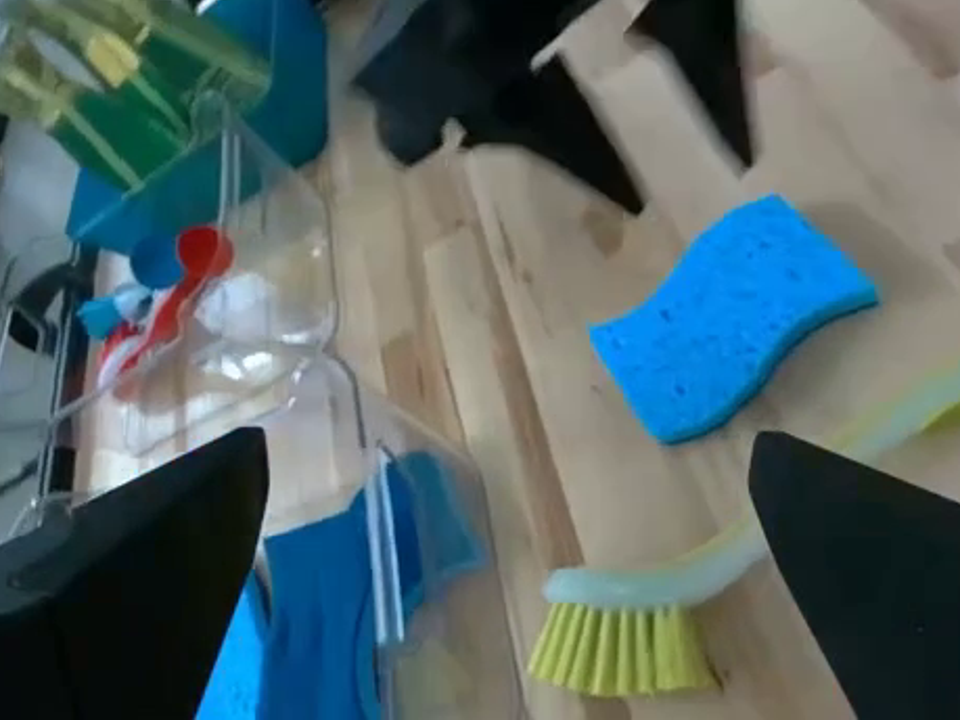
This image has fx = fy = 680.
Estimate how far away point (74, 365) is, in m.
0.62
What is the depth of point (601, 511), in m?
0.30
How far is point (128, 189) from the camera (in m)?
0.59
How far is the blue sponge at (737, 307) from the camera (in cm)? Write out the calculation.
Actual size ≈ 10.4 cm
Edge pixels: (626, 396), (824, 239)
Apparent size = √((824 − 626)² + (396 − 239)²) = 253 px
Distance from the camera = focal length × actual size / apparent size = 680 × 10.4 / 253 = 28.0 cm
